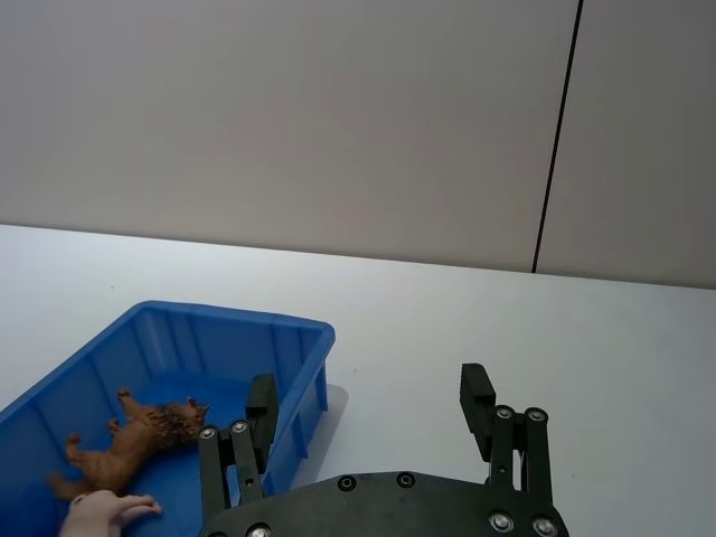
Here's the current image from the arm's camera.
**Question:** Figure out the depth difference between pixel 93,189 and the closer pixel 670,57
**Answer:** About 225 mm further away.

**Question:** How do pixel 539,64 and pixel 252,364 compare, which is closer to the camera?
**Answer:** Pixel 252,364, by the look of it.

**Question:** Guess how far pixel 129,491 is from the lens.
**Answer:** The camera is 295 mm from pixel 129,491.

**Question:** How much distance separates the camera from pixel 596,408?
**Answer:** Roughly 352 mm from the viewpoint.

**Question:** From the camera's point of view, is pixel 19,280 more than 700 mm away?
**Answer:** No

